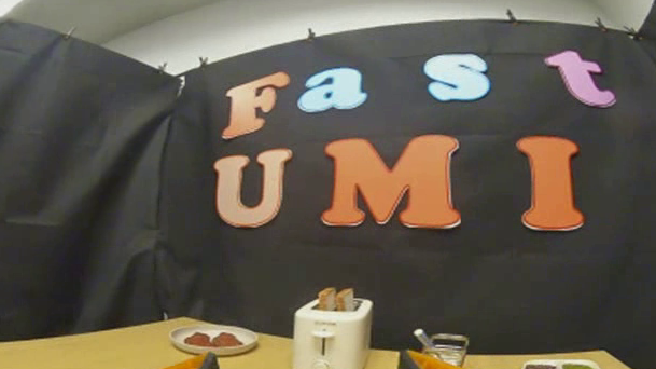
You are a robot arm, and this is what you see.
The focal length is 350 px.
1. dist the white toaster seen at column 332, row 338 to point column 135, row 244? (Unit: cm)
79 centimeters.
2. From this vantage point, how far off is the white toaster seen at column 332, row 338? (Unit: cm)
54 centimeters.
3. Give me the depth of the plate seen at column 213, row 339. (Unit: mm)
726 millimeters.
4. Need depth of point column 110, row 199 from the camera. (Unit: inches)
38 inches.
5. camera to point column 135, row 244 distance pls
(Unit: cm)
100 centimeters.
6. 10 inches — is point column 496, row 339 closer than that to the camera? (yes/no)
No.
